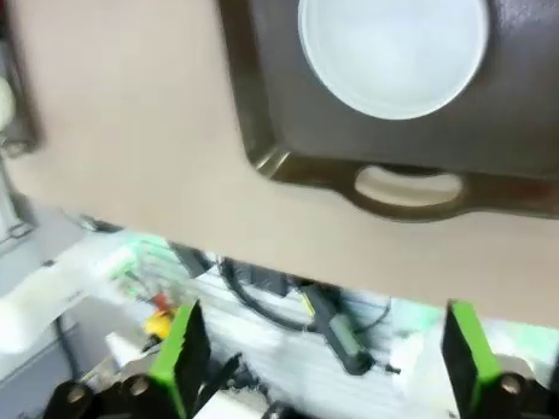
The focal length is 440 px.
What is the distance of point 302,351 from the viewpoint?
0.79m

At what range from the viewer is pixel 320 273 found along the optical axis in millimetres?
445

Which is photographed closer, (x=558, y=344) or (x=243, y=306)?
(x=558, y=344)

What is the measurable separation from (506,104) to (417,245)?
14.7 centimetres

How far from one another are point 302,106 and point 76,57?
35.7cm

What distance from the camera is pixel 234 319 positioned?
87.0 centimetres

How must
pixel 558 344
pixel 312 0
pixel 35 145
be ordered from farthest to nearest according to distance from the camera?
pixel 35 145, pixel 558 344, pixel 312 0

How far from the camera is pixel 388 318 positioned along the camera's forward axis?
621 mm

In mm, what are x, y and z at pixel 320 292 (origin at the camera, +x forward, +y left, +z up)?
(629, -59, -121)

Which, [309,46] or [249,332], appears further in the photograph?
[249,332]

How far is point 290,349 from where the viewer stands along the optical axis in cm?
81.2

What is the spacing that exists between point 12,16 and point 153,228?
0.43m

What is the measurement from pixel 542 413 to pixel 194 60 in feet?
1.32

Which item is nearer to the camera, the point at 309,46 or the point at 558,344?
the point at 309,46

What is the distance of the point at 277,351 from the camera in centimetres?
84.5

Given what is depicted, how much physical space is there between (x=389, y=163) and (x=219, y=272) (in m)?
0.54

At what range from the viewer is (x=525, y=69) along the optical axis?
0.782 feet

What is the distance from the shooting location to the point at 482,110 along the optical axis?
0.27 m

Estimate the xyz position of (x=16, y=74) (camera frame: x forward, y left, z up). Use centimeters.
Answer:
(63.2, 45.5, 22.3)

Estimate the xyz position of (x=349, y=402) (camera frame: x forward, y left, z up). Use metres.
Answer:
(0.787, -0.129, -0.376)

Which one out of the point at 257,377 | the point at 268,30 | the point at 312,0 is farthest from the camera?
the point at 257,377

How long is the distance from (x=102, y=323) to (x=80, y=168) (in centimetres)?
357.1

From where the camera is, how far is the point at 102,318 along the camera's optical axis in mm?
3709
